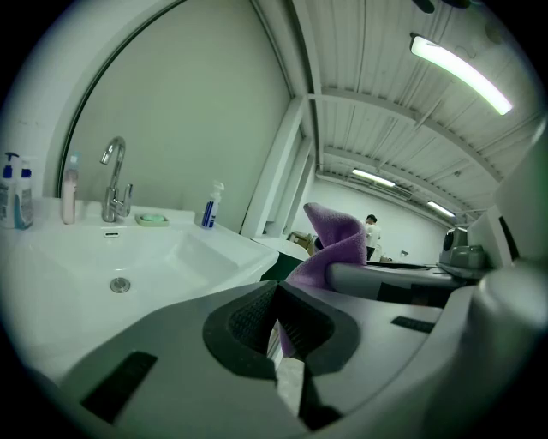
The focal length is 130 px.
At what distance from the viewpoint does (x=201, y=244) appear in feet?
1.494

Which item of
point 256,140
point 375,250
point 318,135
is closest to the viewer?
point 256,140

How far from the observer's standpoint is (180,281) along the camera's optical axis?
35.2 cm

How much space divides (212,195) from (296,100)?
1779 mm

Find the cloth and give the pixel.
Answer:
(335, 243)

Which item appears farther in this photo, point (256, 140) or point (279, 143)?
point (279, 143)

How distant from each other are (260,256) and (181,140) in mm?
746

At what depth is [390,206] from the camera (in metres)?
3.530

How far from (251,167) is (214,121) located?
61.6 cm

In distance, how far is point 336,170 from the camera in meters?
3.767

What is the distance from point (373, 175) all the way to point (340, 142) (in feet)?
3.835

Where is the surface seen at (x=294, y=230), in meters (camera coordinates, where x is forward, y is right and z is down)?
(3.726, 0.570, 0.355)

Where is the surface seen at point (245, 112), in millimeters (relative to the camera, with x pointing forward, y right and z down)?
(873, -246, -861)

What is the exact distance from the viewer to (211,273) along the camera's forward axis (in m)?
0.406

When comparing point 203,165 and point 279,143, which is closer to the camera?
point 203,165

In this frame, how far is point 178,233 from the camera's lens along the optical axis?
0.459 metres

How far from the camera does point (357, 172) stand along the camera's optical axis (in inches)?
114.11

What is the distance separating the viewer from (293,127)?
1425mm
